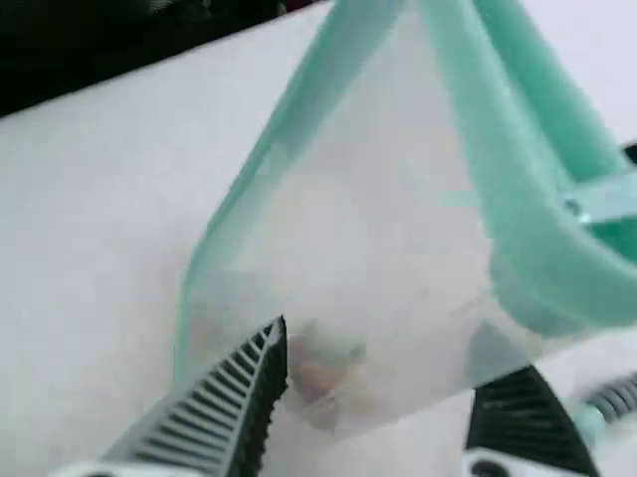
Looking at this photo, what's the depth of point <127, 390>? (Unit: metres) 0.242
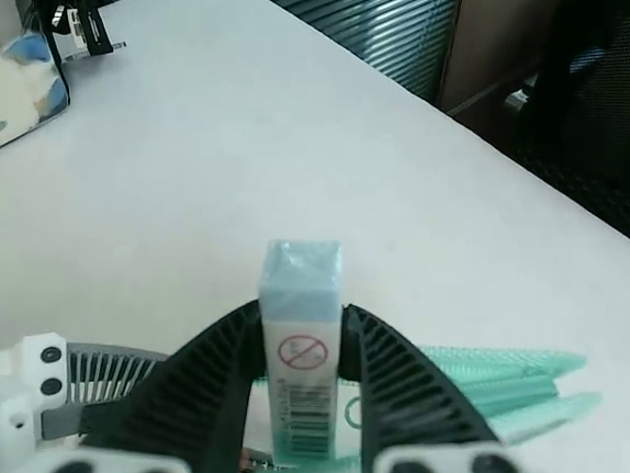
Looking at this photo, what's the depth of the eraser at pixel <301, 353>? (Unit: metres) 0.124
